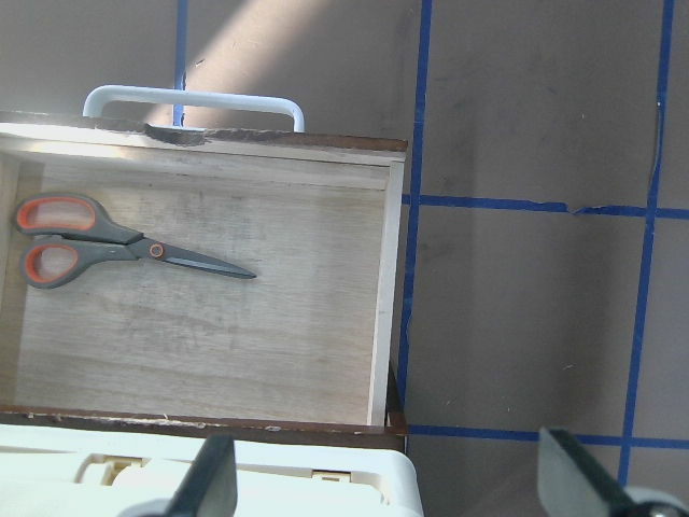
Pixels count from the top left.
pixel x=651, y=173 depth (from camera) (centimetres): 49.2
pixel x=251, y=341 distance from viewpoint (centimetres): 38.9
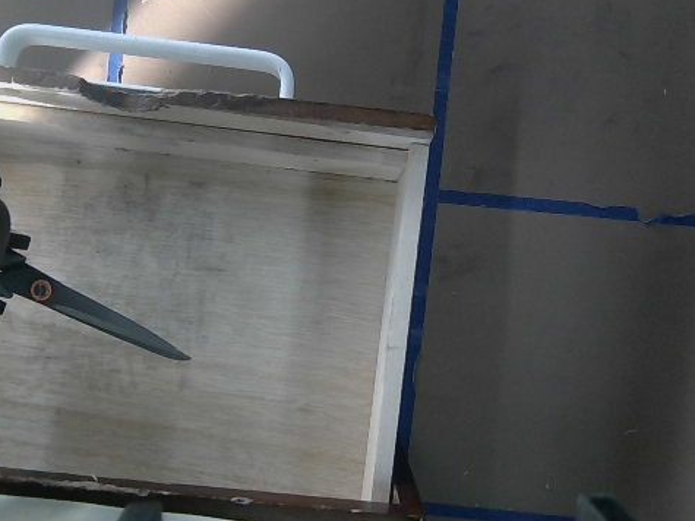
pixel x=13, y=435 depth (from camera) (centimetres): 37.5
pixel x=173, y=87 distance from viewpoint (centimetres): 49.5
